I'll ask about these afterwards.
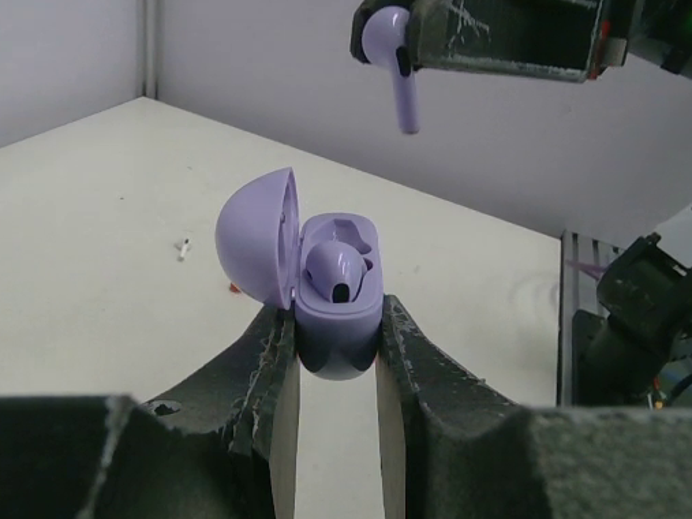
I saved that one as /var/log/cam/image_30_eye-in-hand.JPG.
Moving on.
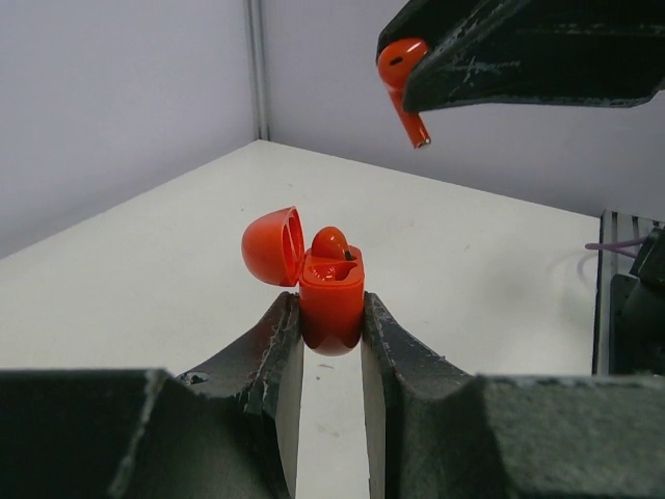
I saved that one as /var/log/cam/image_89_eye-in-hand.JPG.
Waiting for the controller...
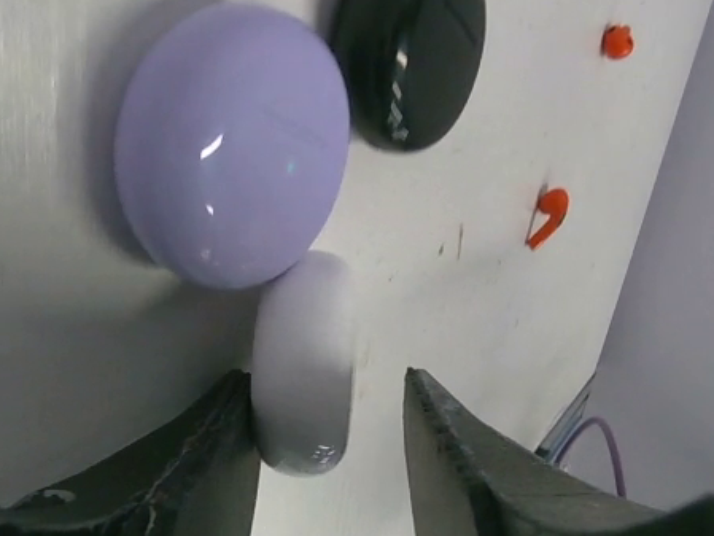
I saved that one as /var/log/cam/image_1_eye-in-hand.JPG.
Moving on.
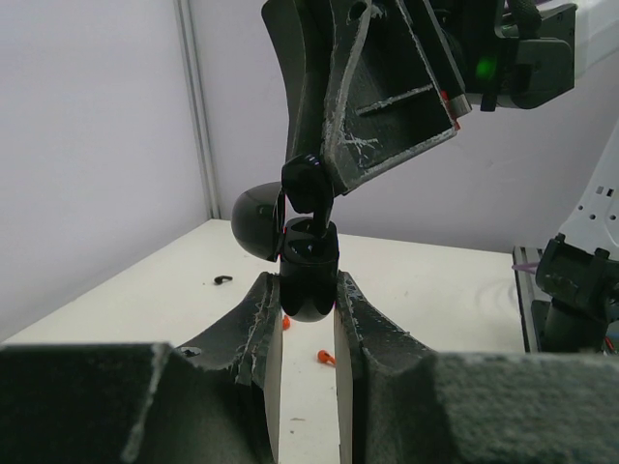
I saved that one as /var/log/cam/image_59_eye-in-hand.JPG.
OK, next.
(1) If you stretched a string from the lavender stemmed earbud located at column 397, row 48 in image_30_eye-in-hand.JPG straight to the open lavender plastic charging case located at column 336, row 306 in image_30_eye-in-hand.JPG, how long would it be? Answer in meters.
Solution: 0.068
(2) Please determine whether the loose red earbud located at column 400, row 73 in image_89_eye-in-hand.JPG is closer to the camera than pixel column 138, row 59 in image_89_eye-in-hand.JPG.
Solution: Yes
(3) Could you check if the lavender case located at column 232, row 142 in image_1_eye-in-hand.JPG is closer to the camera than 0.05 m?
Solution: No
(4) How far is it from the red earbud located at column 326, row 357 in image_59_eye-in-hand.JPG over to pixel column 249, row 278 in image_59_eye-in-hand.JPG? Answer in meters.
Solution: 0.258
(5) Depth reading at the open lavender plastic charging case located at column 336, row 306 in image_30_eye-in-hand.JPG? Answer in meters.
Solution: 0.117
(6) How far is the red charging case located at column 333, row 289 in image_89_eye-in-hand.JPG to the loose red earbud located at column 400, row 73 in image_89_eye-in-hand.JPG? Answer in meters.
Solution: 0.067
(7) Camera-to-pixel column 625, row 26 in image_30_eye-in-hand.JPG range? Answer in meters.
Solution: 0.180
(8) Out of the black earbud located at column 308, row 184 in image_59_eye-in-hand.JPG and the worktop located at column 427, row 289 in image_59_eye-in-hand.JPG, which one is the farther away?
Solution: worktop
